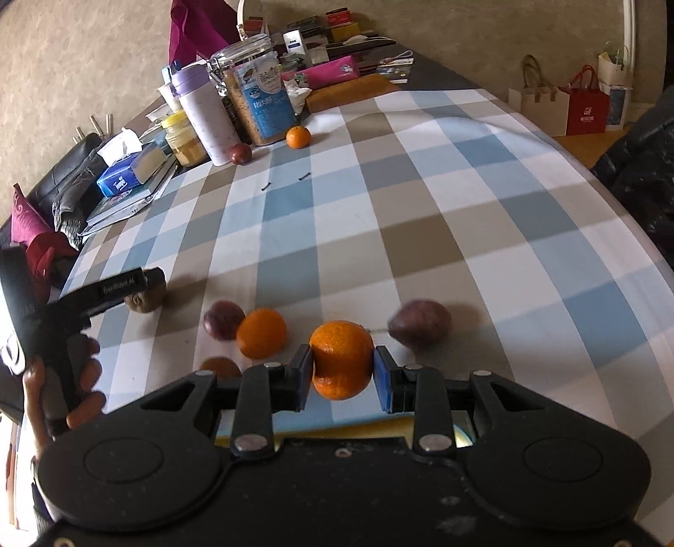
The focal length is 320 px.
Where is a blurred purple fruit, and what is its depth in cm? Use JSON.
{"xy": [419, 323], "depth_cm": 19.5}
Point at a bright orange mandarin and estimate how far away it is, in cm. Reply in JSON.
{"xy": [341, 365], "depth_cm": 13.1}
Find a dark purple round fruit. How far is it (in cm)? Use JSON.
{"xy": [223, 319], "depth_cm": 24.1}
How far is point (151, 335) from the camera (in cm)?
29.0
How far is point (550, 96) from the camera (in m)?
1.31
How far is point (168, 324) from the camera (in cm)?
29.3
